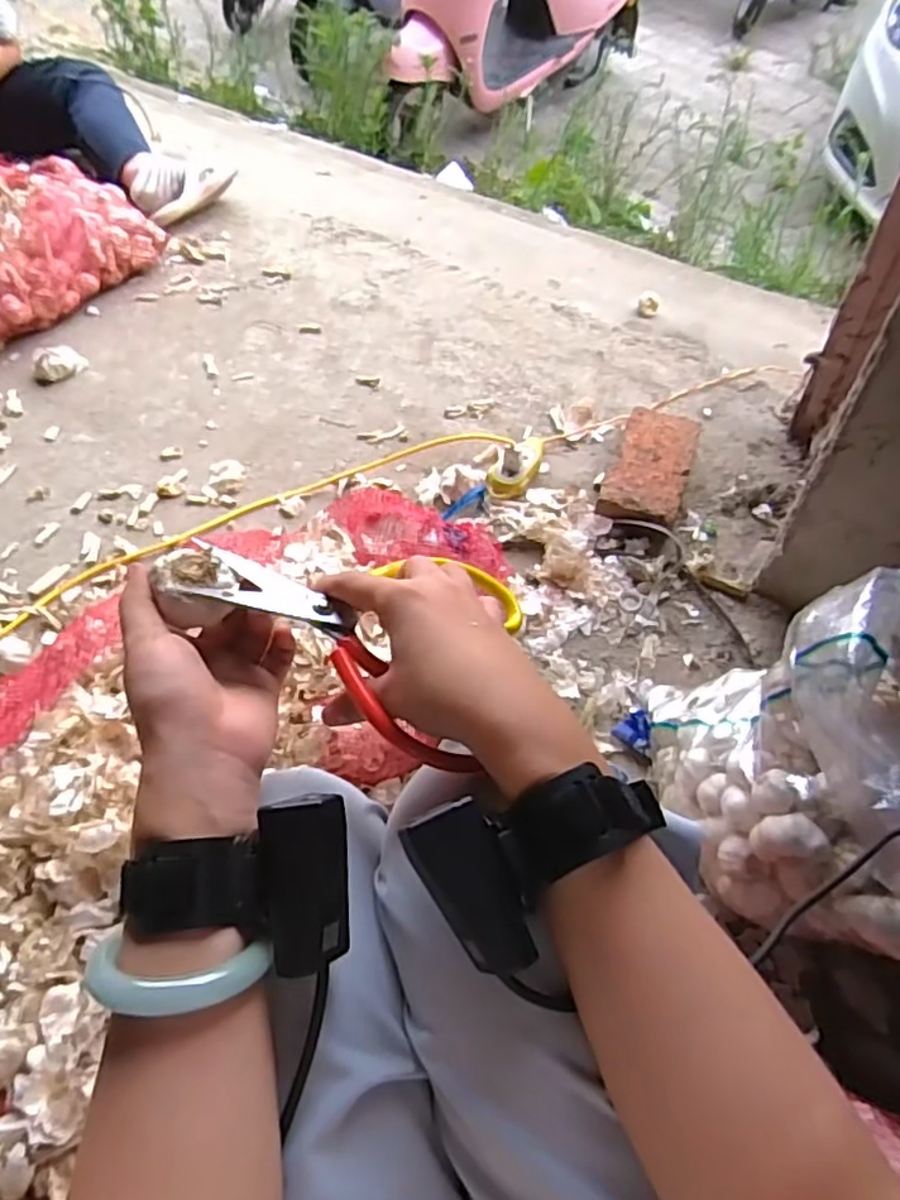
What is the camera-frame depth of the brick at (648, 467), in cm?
108.4
